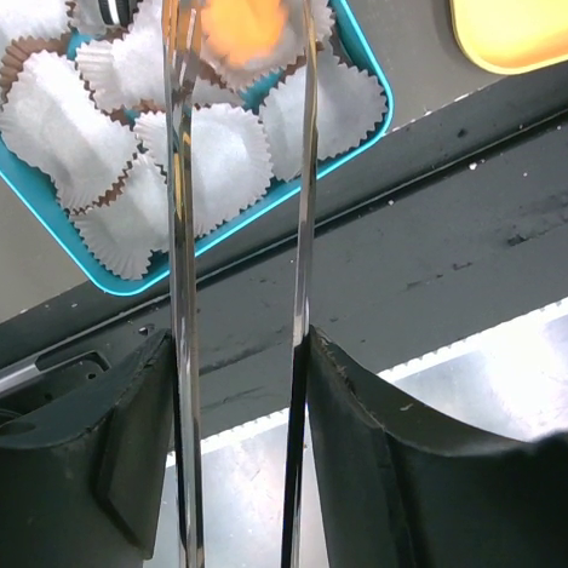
Which side of the image, left or right, is nearer to the yellow tray at column 514, row 29?
(A) right
(B) left
A
Which border of the frame, left or right, lies furthest from the yellow tray at column 514, row 29?
(A) right
(B) left
B
